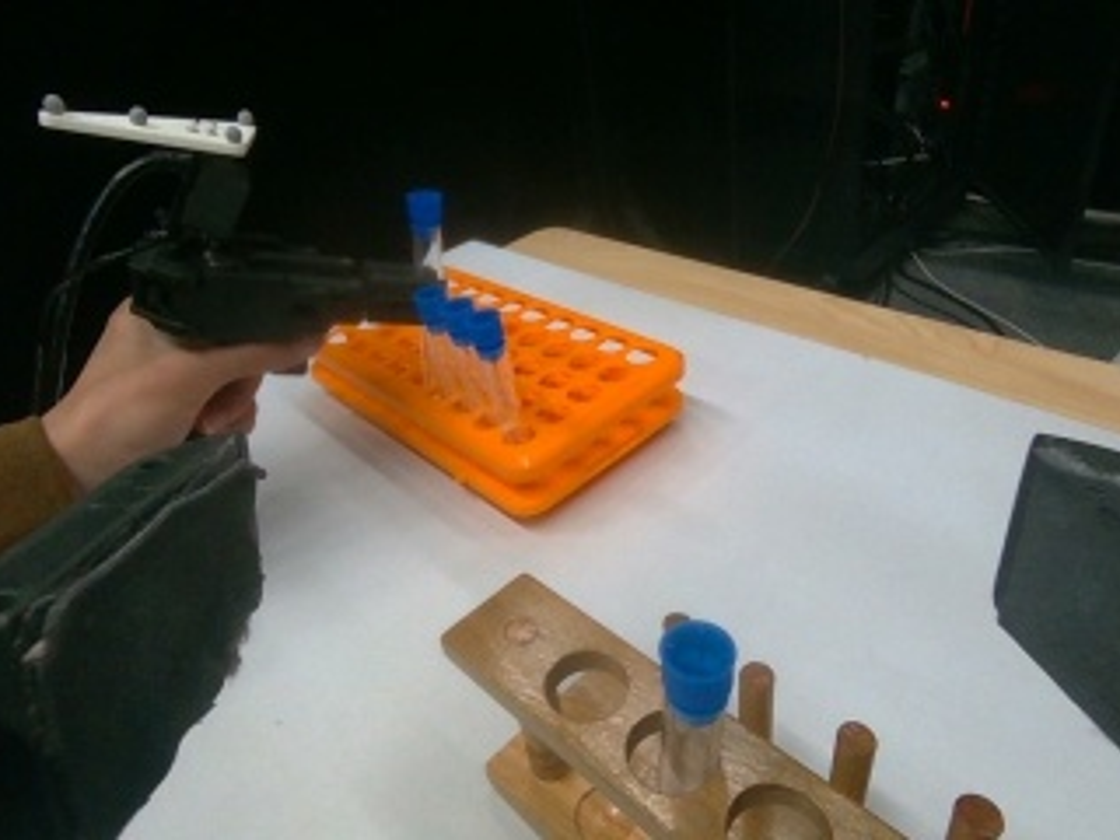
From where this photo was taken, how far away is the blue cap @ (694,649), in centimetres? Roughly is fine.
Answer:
17
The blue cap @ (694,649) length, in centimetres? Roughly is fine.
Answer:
2
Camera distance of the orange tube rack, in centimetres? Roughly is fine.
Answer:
41
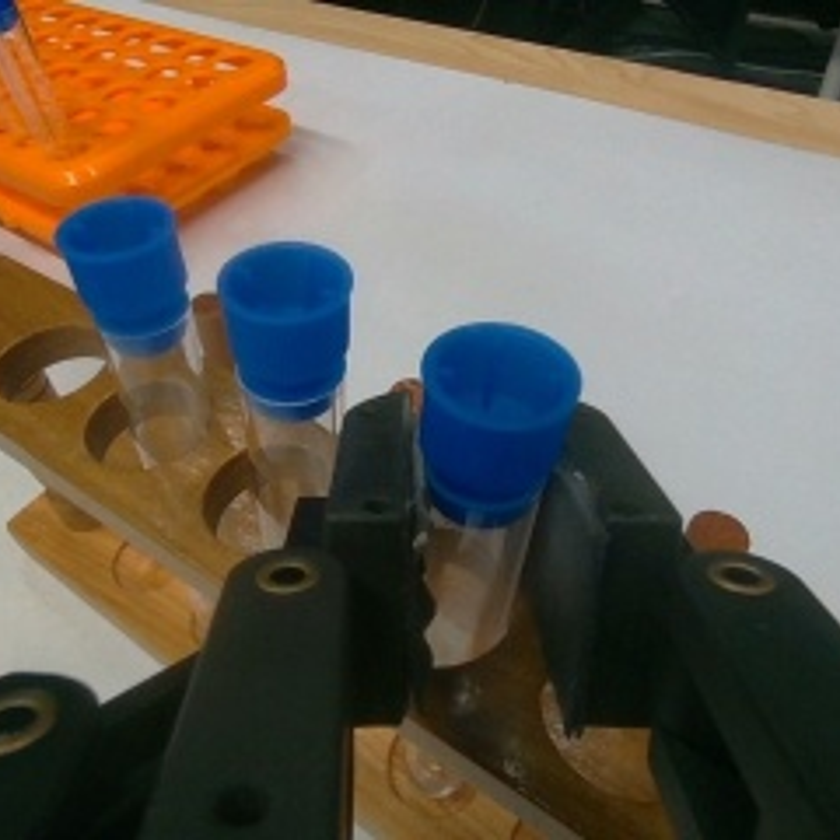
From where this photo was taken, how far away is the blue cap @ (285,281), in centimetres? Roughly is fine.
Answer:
8
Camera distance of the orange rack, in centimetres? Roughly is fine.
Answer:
33
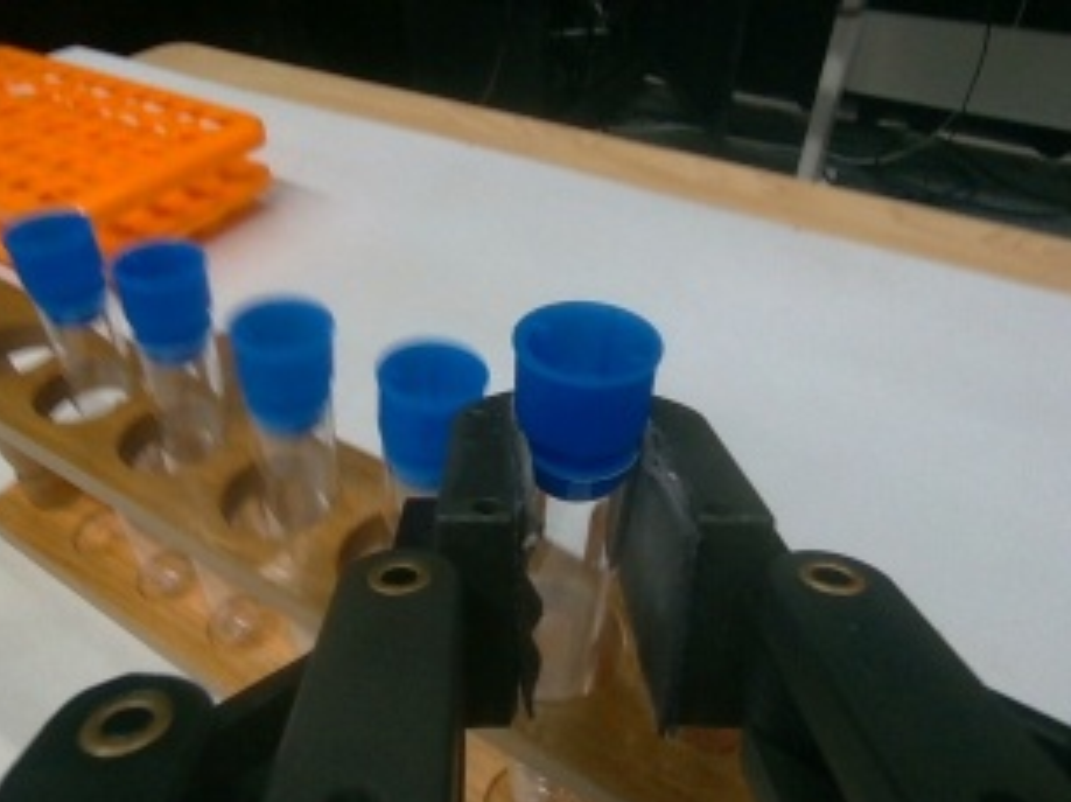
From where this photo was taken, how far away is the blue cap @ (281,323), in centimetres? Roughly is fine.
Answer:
12
